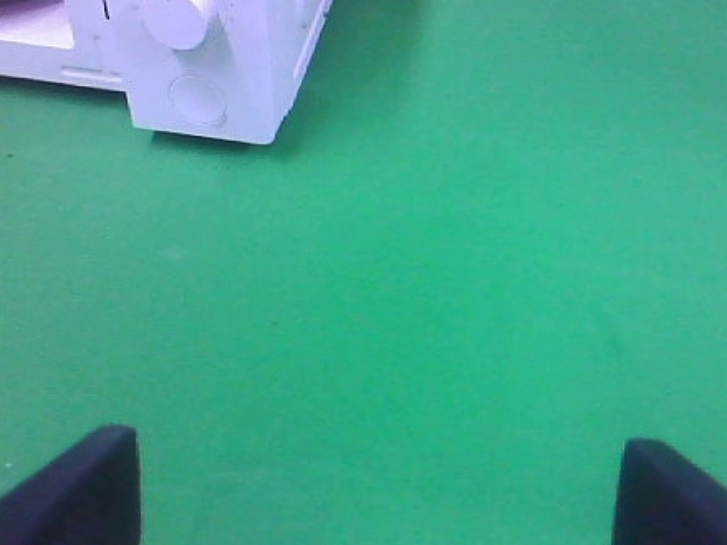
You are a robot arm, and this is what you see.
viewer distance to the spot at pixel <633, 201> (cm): 53
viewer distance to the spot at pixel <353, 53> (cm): 63
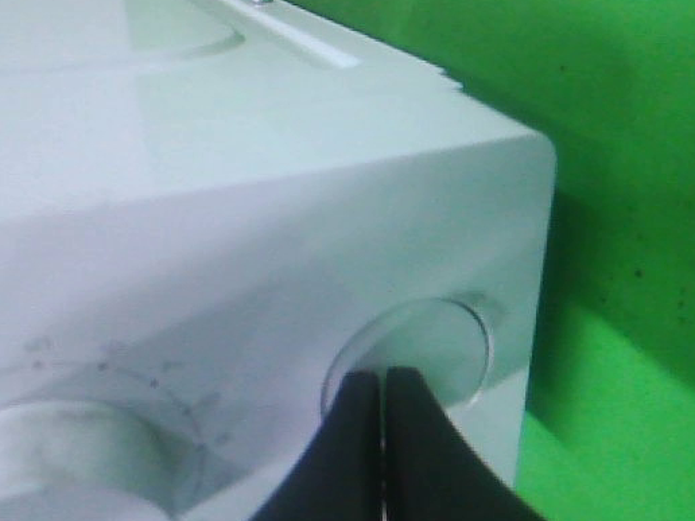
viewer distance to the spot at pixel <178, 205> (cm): 9
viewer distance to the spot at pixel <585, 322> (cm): 14
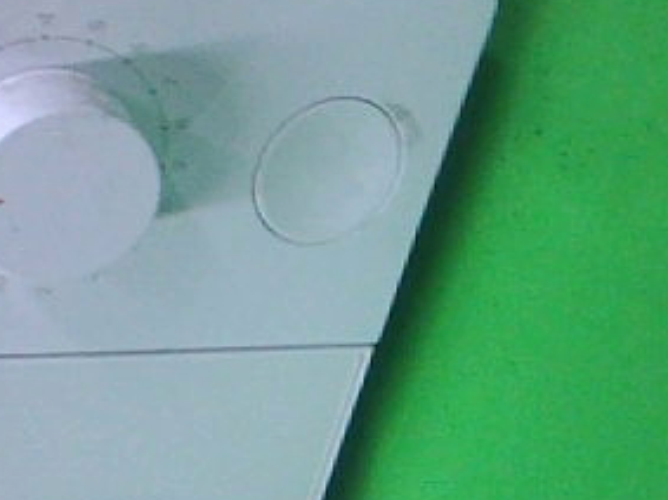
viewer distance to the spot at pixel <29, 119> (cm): 20
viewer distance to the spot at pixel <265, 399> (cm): 28
